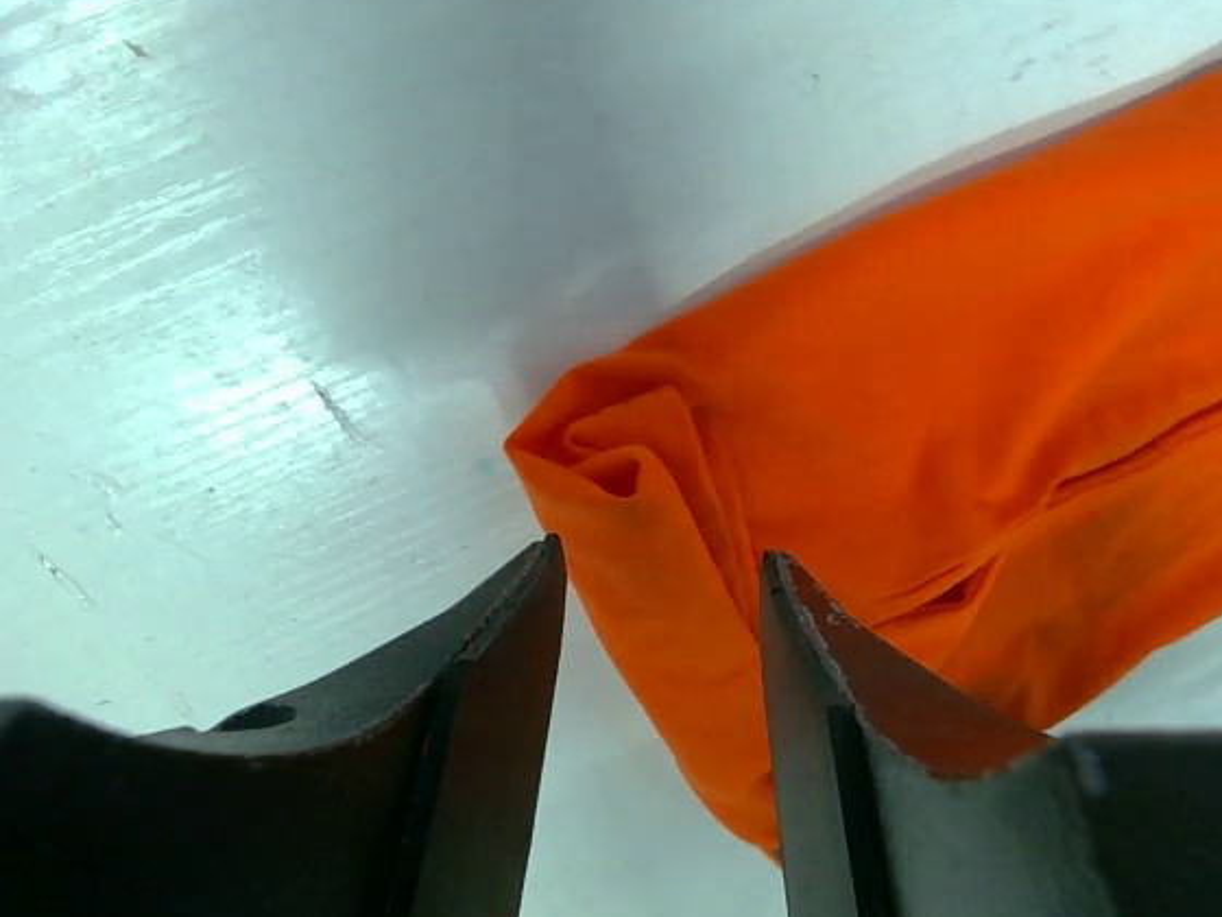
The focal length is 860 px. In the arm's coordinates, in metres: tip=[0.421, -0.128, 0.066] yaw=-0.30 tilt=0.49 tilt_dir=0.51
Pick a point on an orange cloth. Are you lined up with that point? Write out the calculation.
Orange cloth: at (1055, 409)
Where the gripper would land: (609, 467)
Gap right in the picture ≈ 0.123 m
Gap up in the picture ≈ -0.010 m (measured parallel to the ground, though from here the point appears above the landing spot)
Picture right, in the arm's axes = (cos(yaw), sin(yaw)) = (cos(-0.30), sin(-0.30)) = (0.955, -0.296)
Picture up, in the arm's axes = (-sin(yaw), cos(yaw)) = (0.296, 0.955)
Move = gap right × picture right + gap up × picture up = 0.123 × (0.955, -0.296) + (-0.010) × (0.296, 0.955) = (0.115, -0.046) m
New position = tip + move = (0.421, -0.128) + (0.115, -0.046) = (0.536, -0.174) m
Distance to move = √(0.115² + (-0.046)²) = 0.124 m
Lined up (within 0.02 m)? 0.124 ≥ 0.02, so no
